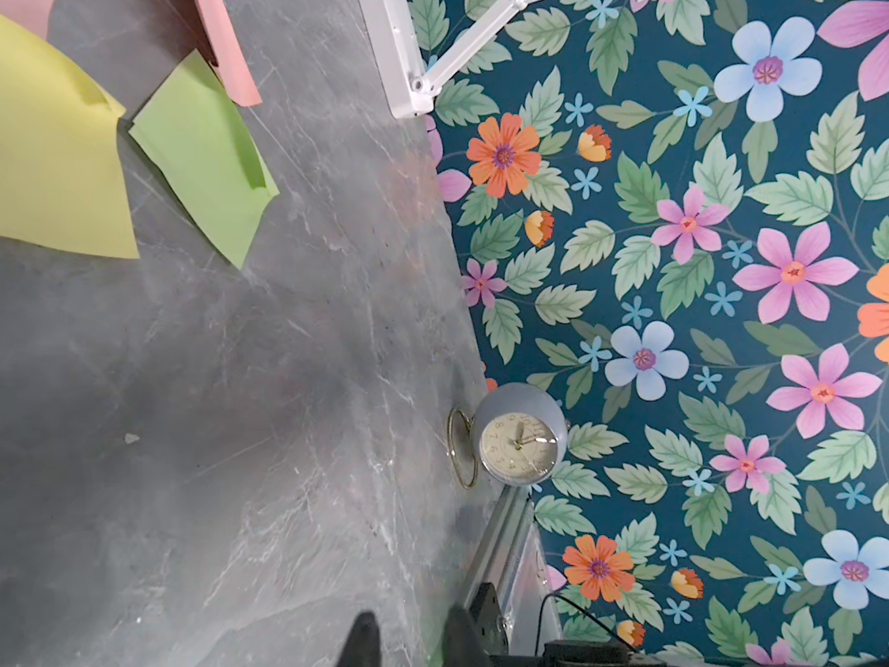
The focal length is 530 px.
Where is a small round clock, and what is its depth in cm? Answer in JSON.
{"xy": [518, 418], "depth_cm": 47.3}
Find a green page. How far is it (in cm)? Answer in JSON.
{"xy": [191, 131], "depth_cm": 25.0}
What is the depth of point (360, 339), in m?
0.371
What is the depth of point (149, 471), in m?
0.204
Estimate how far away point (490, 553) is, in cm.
52.5
